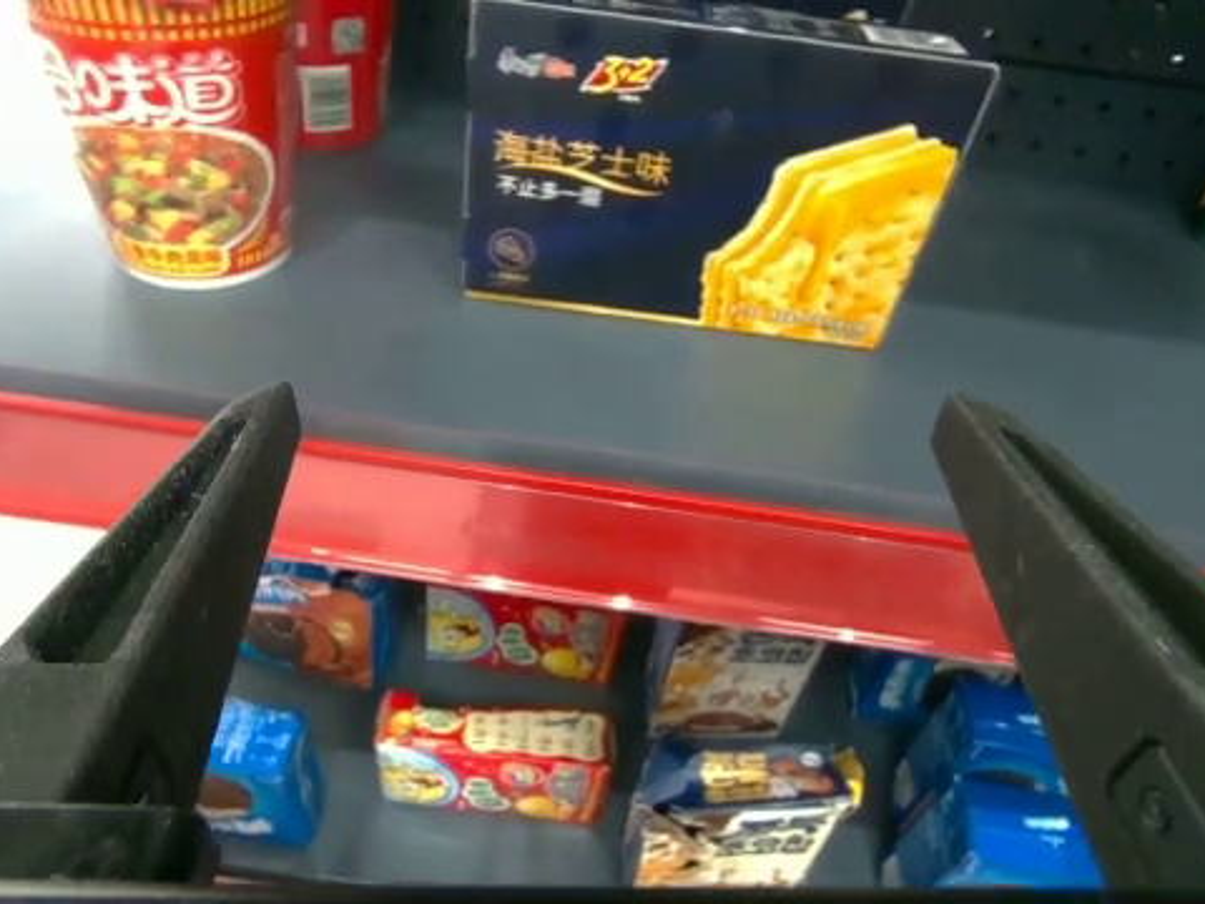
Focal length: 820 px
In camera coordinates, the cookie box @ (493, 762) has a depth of 52.2 cm.
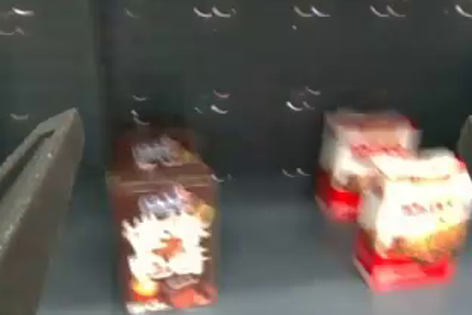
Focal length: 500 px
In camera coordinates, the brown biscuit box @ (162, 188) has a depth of 41.8 cm.
